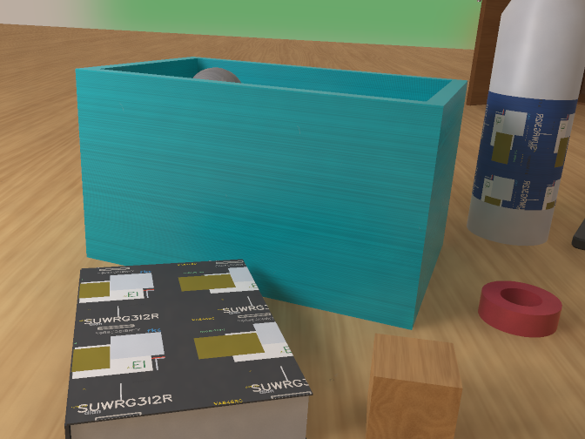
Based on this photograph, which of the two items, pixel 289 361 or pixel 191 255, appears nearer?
pixel 289 361

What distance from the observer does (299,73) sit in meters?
0.621

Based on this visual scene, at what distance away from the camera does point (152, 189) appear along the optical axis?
0.501 meters

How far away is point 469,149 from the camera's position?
1110mm

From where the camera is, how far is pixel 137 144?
49.3 cm

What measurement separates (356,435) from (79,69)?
14.14 inches

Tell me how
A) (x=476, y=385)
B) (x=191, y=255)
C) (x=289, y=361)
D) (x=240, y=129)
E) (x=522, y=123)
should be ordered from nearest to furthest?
1. (x=289, y=361)
2. (x=476, y=385)
3. (x=240, y=129)
4. (x=191, y=255)
5. (x=522, y=123)

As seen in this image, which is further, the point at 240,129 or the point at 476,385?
the point at 240,129

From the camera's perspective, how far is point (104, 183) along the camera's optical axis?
20.35 inches

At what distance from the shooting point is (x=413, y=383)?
0.314 m

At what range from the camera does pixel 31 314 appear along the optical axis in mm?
443

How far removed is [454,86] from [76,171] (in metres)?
0.534

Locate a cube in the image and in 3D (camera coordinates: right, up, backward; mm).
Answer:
[413, 389], at (63, -89, -315)

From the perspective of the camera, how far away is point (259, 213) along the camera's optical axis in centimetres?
47.3

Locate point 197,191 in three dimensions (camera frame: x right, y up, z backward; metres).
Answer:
(-0.078, 0.023, -0.487)

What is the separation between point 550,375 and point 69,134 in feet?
2.895

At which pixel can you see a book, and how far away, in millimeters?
(180,357), 342 millimeters

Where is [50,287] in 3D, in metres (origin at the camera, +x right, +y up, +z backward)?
(-0.199, -0.056, -0.486)

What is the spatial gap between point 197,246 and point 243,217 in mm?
53
